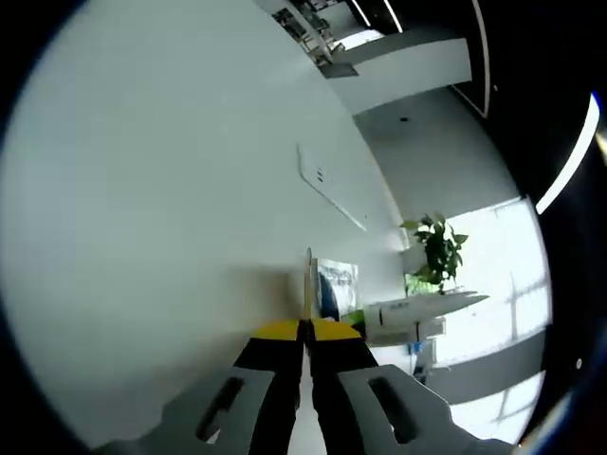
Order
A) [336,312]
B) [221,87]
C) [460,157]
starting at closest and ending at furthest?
[221,87] < [336,312] < [460,157]

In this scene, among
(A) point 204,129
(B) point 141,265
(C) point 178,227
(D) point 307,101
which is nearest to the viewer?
(B) point 141,265

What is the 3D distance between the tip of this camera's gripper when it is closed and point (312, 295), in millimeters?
50

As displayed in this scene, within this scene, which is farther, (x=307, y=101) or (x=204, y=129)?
(x=307, y=101)

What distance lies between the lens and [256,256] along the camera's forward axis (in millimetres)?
136

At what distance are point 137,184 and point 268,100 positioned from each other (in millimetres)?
189

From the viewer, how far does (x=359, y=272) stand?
11.94 inches

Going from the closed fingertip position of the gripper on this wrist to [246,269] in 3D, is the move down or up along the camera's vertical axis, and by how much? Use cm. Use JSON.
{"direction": "up", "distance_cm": 2.3}

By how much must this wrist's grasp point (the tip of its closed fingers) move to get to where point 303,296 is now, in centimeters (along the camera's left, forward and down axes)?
(0.1, 4.3, 0.9)

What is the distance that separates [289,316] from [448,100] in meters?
3.808

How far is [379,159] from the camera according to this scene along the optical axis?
8.697 ft

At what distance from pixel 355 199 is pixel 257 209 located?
27.6 centimetres

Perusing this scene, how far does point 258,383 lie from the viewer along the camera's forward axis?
5.3cm

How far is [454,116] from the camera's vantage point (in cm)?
210.5

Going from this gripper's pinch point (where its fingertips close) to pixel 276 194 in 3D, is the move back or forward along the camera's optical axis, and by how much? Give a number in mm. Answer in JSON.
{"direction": "forward", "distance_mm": 49}

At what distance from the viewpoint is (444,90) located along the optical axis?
88.98 inches

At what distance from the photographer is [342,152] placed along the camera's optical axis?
0.415 metres

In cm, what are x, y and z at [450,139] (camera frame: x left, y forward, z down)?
(-201.1, 210.8, -123.6)

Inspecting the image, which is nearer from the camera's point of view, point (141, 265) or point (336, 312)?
point (141, 265)

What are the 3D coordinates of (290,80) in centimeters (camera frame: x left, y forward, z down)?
(2.9, 28.5, -26.0)

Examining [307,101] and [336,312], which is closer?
[336,312]

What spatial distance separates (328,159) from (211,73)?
224mm

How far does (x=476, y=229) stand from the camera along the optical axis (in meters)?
1.781

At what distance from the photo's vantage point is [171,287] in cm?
7.9

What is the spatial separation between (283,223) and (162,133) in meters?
0.119

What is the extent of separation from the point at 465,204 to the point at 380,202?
205.9 centimetres

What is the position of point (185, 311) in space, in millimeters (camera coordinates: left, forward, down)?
(61, 81, 42)
